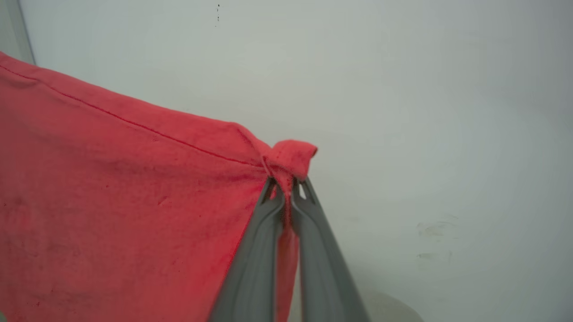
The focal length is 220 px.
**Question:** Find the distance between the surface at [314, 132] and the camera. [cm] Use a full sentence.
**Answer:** Relative to the camera, the surface at [314, 132] sits at a depth of 54.9 cm.

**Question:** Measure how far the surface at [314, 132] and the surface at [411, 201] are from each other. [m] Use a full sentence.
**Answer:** Going straight from the surface at [314, 132] to the surface at [411, 201] covers 0.302 m.

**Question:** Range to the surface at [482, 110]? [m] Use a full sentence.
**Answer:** From the lens, the surface at [482, 110] is about 0.433 m away.

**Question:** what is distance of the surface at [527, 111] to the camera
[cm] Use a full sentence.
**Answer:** The z-distance from the camera to the surface at [527, 111] is 41.0 cm.

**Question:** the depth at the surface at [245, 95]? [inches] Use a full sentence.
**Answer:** The surface at [245, 95] sits 22.0 in from the camera.

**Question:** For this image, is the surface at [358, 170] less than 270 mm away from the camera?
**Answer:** No.

